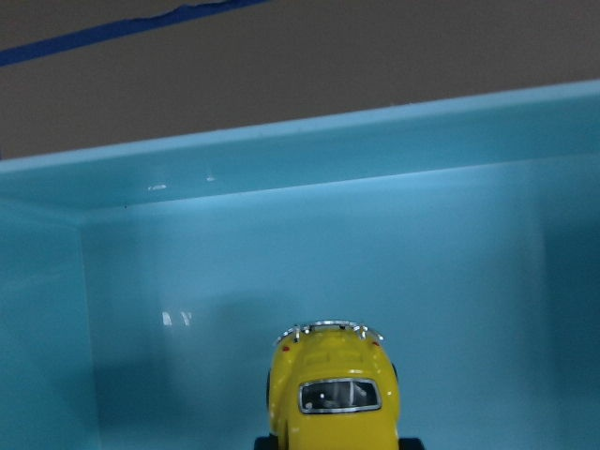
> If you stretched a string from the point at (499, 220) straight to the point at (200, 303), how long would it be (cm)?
17.2 cm
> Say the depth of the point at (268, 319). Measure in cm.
24.5 cm
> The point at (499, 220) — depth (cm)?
22.8 cm
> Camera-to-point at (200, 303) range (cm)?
25.2 cm
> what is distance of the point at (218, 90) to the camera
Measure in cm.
25.4 cm
